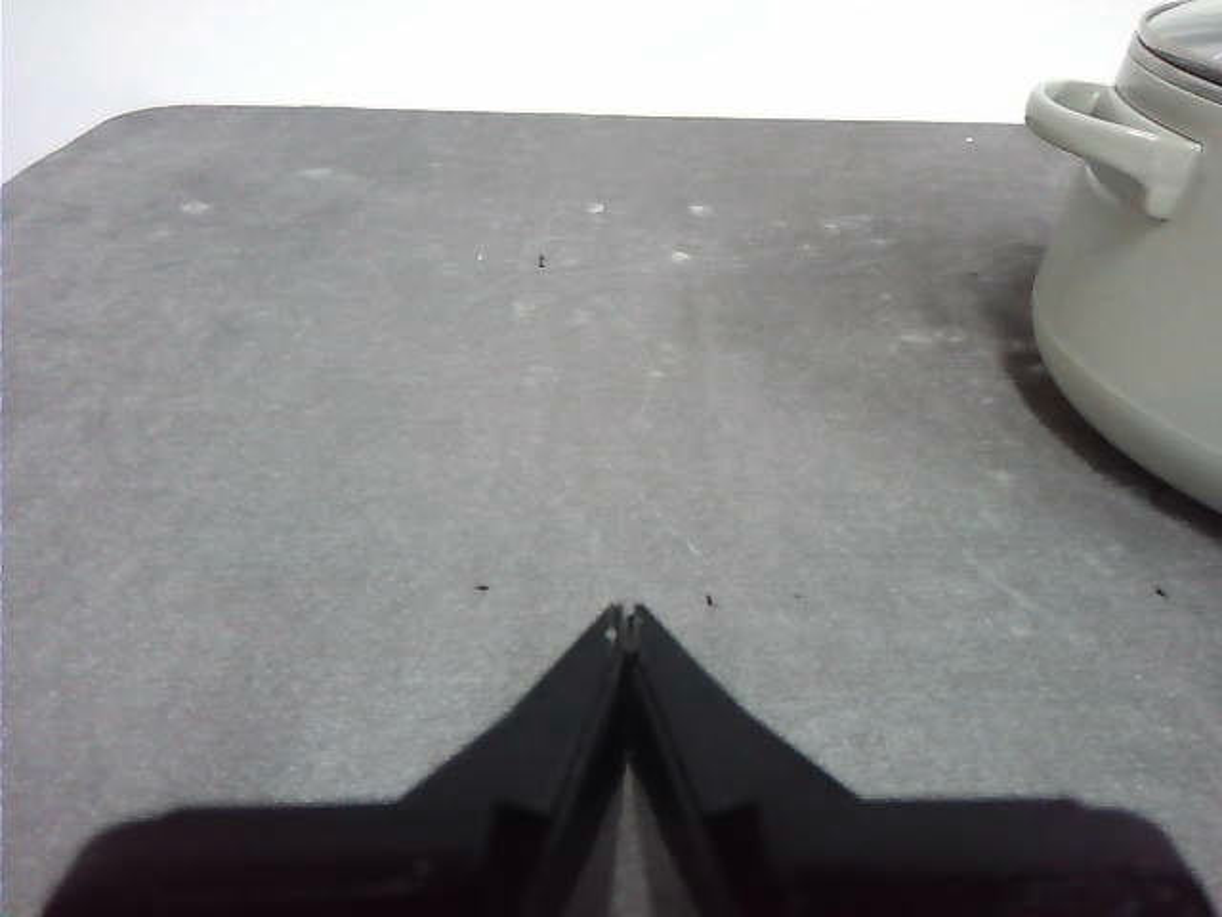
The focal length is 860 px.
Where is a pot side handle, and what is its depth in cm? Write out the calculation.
Location: (1083, 119)
Endpoints: (1033, 90), (1185, 186)
Size in pixels = √((1185 - 1033)² + (186 - 90)²) = 180 px
Physical size ≈ 6.1 cm
Distance = focal length · physical size / size in pixels = 860 · 6.1 / 180 = 29.1 cm
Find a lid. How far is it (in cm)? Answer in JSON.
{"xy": [1180, 33], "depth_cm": 31.9}
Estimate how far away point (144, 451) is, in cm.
33.2
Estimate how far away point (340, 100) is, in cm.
70.8
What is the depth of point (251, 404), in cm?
35.9
